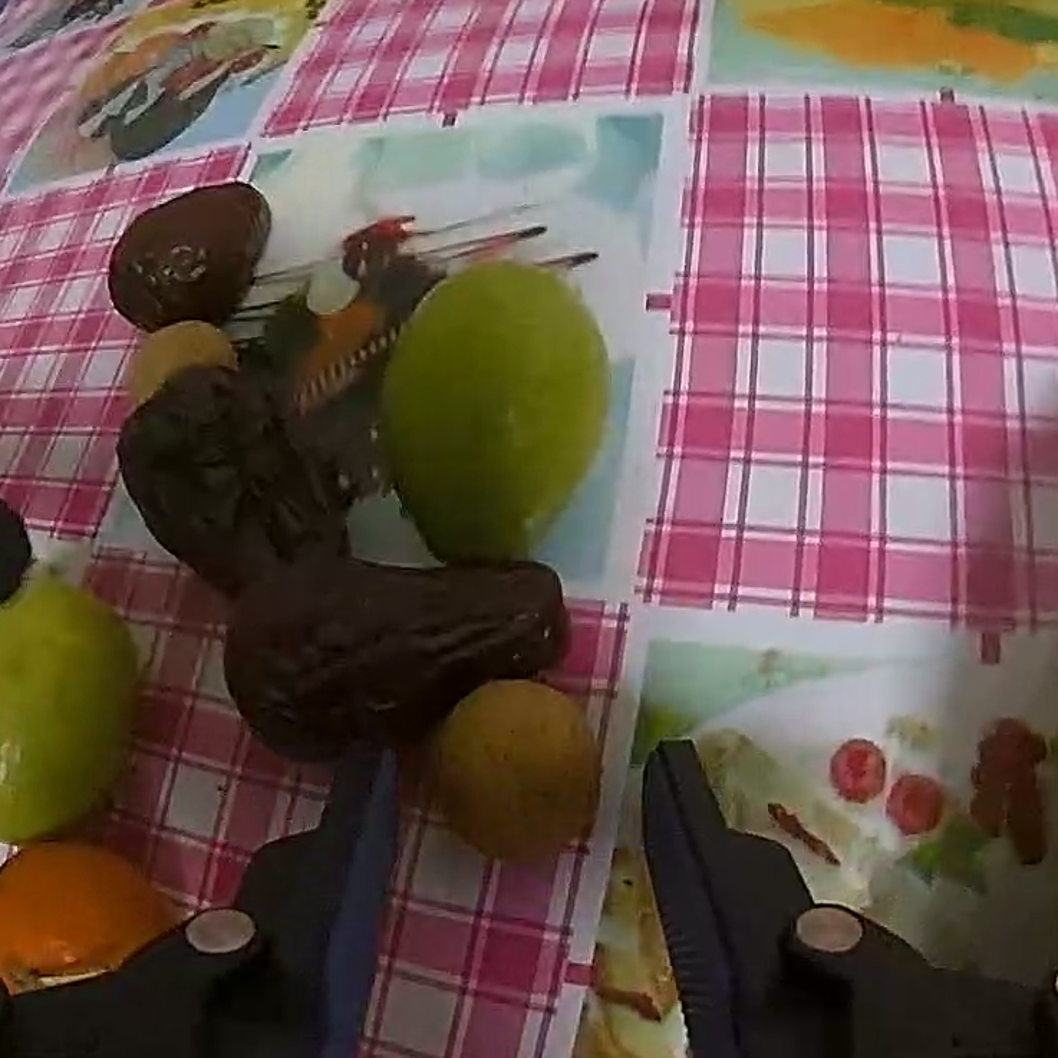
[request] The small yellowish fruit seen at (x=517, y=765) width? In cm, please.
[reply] 2.6 centimetres.
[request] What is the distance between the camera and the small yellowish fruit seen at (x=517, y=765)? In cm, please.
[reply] 12.2 centimetres.
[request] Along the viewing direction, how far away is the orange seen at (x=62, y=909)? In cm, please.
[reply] 11.8 centimetres.
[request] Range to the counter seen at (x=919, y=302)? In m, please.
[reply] 0.154 metres.
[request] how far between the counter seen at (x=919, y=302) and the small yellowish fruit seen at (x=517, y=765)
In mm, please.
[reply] 115 millimetres.
